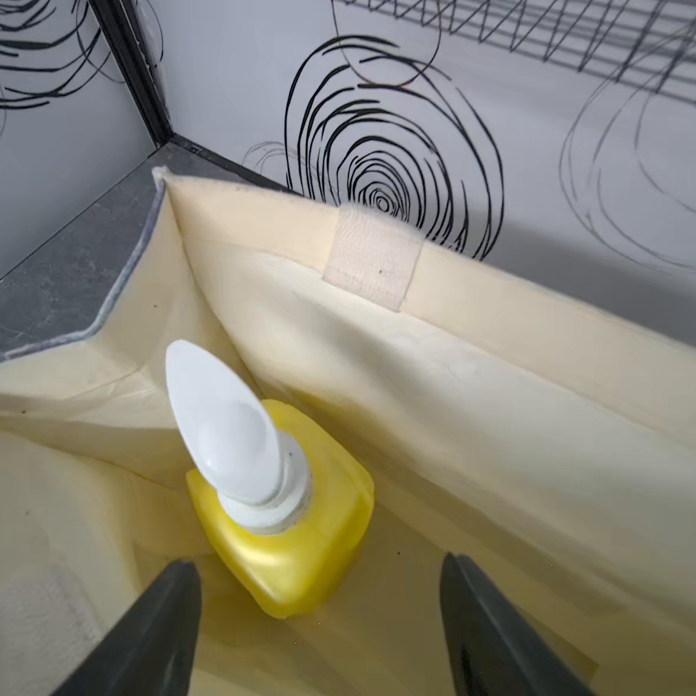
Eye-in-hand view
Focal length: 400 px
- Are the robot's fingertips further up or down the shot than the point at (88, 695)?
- The robot's fingertips are further up in the shot.
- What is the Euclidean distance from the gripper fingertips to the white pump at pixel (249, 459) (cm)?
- 3.4 cm in a straight line.
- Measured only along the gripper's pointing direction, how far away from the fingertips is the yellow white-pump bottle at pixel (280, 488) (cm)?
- About 3.2 cm along the axis.
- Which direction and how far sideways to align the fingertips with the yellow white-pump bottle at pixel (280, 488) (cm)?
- That's 1.3 cm left.
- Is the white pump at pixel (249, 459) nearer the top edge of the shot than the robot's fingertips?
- Yes.
